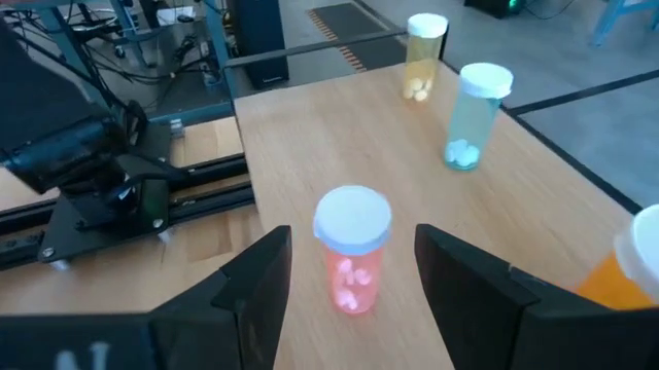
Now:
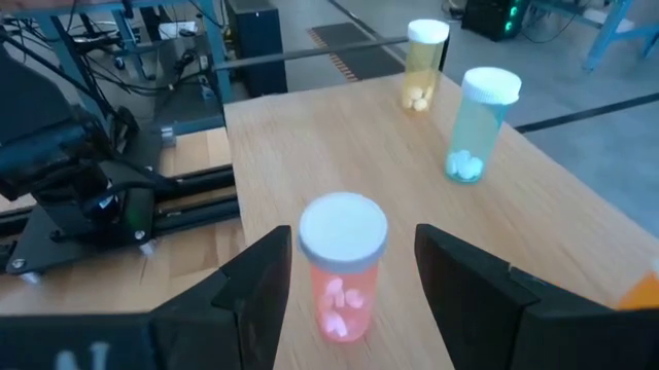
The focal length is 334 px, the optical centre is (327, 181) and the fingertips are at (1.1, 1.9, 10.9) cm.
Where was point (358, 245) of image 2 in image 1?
[365, 230]
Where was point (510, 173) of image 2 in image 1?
[505, 160]
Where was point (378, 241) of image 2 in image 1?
[383, 226]
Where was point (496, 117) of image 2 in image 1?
[491, 109]
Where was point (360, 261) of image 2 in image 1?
[367, 244]
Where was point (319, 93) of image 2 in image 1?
[324, 84]
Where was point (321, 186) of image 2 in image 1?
[329, 176]
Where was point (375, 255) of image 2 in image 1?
[380, 238]
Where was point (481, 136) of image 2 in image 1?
[476, 126]
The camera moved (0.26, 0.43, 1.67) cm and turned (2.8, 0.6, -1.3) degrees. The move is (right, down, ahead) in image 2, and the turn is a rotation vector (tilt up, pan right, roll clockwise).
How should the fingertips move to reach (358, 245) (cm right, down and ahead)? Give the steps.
Match in image 1: (365, 230)
Lens distortion: small
Corrected for the turn = (365, 230) rotated by (-2.8, -0.6, 1.3) degrees = (360, 248)
Disparity in y = 248 - 245 = 3 px, too small to triangulate
Depth ≈ 10.0 cm
Right of the camera = (x - centre x) * depth / focal length = (358 - 327) * 10.0 / 334 = 0.9 cm
Down from the camera = (y - centre y) * depth / focal length = (245 - 181) * 10.0 / 334 = 1.9 cm
Offset = (right, down, depth) - fingertips = (0.9, 1.9, 10.0) - (1.1, 1.9, 10.9) = (-0.2, 0.0, -0.9) cm
Between the fingers? yes
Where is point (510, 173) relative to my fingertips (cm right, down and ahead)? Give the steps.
Match in image 1: (505, 160)
Lens distortion: small
Corrected for the turn = (505, 160) rotated by (-2.8, -0.6, 1.3) degrees = (501, 180)
Disparity in x = 501 - 510 = -9 px, too small to triangulate
Depth ≈ 20.1 cm
Right of the camera = (x - centre x) * depth / focal length = (510 - 327) * 20.1 / 334 = 11.0 cm
Down from the camera = (y - centre y) * depth / focal length = (173 - 181) * 20.1 / 334 = -0.5 cm
Offset = (right, down, depth) - fingertips = (11.0, -0.5, 20.1) - (1.1, 1.9, 10.9) = (9.9, -2.4, 9.2) cm
Between the fingers? no
